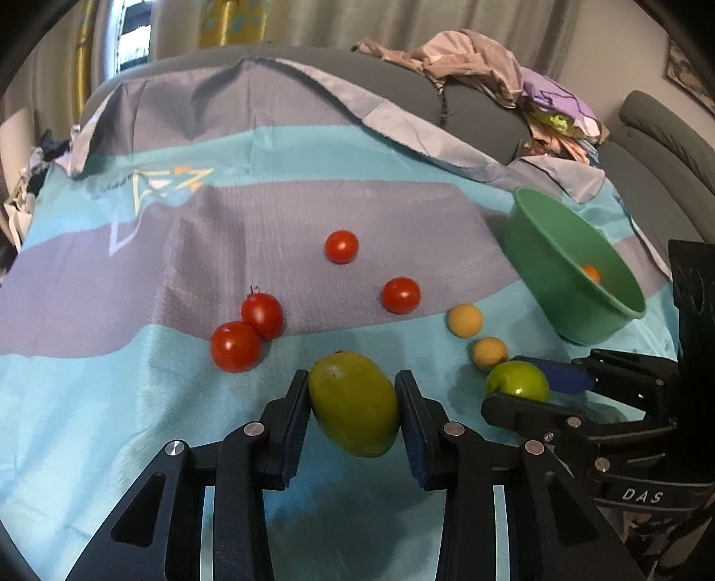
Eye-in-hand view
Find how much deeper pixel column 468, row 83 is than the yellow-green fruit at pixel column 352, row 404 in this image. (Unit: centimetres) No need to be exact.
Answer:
about 35 cm
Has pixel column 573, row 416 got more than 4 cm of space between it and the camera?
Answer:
yep
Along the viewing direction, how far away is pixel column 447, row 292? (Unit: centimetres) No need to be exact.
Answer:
about 22 cm
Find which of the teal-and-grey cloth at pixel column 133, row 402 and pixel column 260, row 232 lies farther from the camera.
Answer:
pixel column 260, row 232
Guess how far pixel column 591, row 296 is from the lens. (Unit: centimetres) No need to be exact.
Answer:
about 16 cm
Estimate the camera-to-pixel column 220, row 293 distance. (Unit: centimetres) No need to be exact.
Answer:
about 18 cm
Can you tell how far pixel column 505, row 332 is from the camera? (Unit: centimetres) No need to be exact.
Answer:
about 20 cm
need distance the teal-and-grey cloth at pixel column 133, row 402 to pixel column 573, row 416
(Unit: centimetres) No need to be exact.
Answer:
about 21 cm
